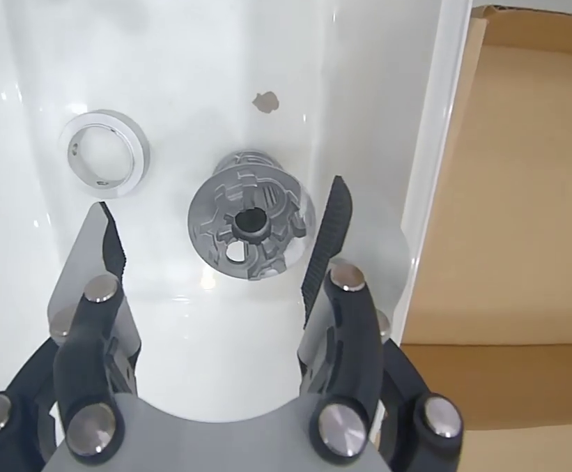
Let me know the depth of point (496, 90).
The camera is 8.0in from point (496, 90).
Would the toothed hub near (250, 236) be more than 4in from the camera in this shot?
Yes.
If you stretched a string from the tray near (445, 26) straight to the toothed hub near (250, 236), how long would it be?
Estimated: 4.3in.
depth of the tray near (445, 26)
Depth: 3.7in.
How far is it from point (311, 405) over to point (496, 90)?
Approximately 8.5in.
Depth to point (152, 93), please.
The depth is 6.8in.
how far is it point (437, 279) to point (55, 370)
The distance is about 9.5in.
